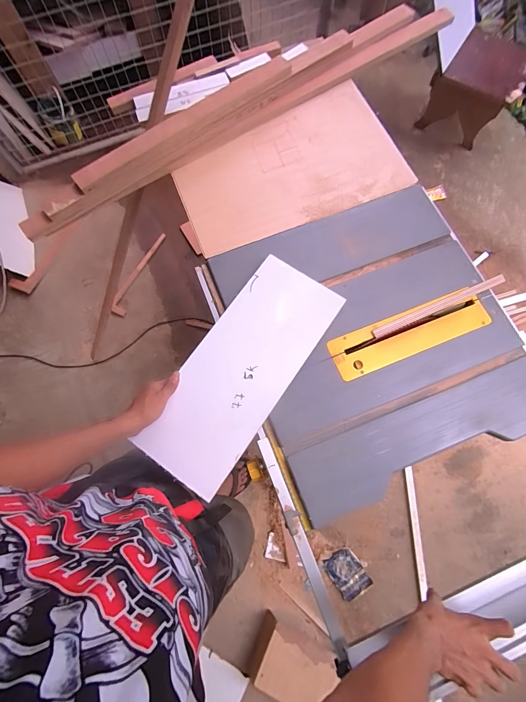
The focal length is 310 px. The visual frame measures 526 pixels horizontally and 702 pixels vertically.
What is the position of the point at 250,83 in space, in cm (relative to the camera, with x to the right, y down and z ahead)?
(-3.1, -67.1, 77.4)

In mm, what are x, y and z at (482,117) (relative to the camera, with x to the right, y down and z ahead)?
(1160, -1233, 1633)

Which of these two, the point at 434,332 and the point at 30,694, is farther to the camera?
the point at 434,332

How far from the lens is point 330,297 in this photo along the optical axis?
2.142 ft

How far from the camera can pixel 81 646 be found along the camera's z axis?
0.175 m

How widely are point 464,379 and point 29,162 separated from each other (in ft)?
6.796

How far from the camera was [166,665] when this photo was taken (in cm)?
19.8

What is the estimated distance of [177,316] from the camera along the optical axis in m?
1.527

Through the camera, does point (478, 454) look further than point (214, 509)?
Yes

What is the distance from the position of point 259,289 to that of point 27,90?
1.572 m

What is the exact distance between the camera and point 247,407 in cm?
61.0

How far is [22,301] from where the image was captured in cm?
143.4

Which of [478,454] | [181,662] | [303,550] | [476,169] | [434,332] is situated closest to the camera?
[181,662]

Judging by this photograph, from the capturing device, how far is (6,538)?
0.702 ft

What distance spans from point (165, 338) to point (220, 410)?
3.199ft

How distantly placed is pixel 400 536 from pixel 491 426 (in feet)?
3.019

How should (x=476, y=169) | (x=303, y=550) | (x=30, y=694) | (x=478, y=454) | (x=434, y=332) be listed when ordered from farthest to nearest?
(x=476, y=169), (x=478, y=454), (x=434, y=332), (x=303, y=550), (x=30, y=694)

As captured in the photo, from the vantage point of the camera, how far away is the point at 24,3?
109.0cm

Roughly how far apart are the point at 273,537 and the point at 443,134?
2.305 meters

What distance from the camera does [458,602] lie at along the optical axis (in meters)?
0.519

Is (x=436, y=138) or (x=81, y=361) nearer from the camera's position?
(x=81, y=361)

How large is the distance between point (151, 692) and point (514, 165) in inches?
98.80

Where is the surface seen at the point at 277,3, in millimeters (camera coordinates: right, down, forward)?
(68, -1644, 1460)
